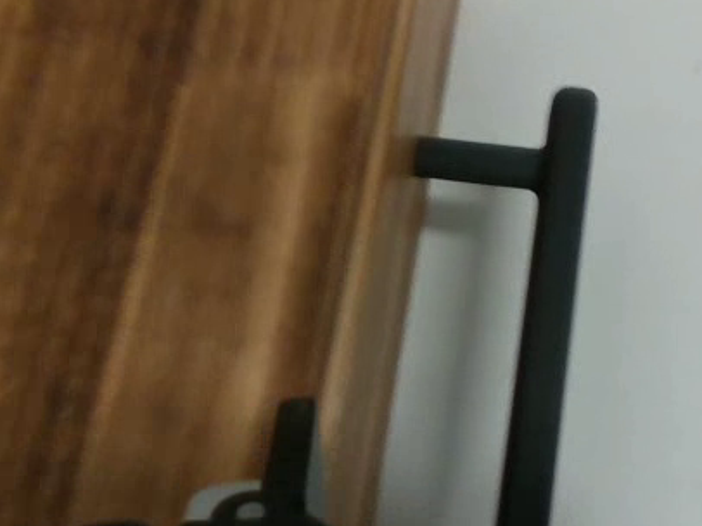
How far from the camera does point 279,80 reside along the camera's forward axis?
0.265 meters

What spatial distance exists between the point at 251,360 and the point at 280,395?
0.43 inches

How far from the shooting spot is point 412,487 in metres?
0.354

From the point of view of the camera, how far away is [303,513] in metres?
0.132

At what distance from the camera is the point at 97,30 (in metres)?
0.279

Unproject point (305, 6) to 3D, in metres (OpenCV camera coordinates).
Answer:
(-0.012, -0.066, 0.272)

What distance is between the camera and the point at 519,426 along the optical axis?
0.956 feet

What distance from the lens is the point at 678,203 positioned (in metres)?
0.377

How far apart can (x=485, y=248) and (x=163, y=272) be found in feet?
0.529

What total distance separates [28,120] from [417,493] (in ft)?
0.575

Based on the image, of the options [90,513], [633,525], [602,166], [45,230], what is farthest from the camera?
[602,166]

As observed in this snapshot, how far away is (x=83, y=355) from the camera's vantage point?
24.6 cm

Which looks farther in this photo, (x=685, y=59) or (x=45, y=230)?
(x=685, y=59)

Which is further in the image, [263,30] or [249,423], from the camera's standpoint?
[263,30]

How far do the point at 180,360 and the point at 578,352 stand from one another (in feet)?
0.555

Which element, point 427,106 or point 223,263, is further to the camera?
point 427,106

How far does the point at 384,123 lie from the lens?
0.268m

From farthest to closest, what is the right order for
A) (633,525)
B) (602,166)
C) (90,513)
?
(602,166)
(633,525)
(90,513)

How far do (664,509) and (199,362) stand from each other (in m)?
0.179

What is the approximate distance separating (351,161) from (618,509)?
16.2cm

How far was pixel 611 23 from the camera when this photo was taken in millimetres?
407

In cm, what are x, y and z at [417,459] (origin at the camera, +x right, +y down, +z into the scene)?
(2.3, 6.8, 35.7)

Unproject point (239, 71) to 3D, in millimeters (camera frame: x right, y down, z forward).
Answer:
(-28, -49, 268)
